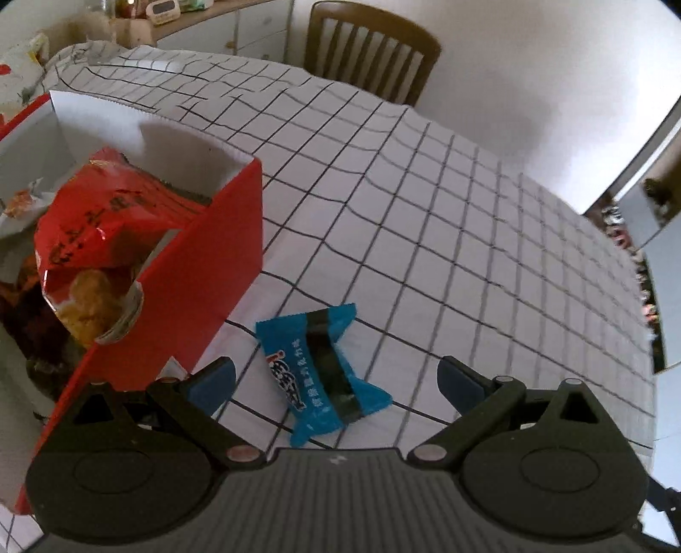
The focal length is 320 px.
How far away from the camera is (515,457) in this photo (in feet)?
0.159

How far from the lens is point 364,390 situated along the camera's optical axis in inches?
6.97

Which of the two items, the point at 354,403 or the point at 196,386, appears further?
the point at 354,403

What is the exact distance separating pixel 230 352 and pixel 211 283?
2.41 inches

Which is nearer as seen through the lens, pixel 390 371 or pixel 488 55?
pixel 390 371

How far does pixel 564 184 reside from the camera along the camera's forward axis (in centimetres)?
91.5

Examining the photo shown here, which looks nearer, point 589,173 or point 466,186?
point 466,186

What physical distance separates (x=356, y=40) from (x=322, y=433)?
1.070 metres

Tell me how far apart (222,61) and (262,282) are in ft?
1.345

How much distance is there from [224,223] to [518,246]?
11.99 inches

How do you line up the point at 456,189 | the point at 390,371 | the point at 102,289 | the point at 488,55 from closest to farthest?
the point at 102,289 → the point at 390,371 → the point at 456,189 → the point at 488,55

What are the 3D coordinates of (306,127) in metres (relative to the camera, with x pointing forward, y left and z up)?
(0.335, 0.034, 0.179)

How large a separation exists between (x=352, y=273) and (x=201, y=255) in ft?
0.446

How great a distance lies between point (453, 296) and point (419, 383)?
0.278 ft

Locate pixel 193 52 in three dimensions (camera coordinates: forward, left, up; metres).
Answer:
(0.403, 0.249, 0.399)

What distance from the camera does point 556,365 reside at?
247 mm

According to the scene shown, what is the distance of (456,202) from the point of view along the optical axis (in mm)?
321

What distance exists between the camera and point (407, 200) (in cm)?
30.5

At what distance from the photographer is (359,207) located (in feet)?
0.943

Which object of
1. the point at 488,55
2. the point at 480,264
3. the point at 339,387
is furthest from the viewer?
the point at 488,55

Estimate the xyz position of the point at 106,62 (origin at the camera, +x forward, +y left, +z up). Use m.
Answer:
(0.371, 0.439, 0.420)

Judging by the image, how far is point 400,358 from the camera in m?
0.225

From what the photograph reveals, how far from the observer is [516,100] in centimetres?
77.5
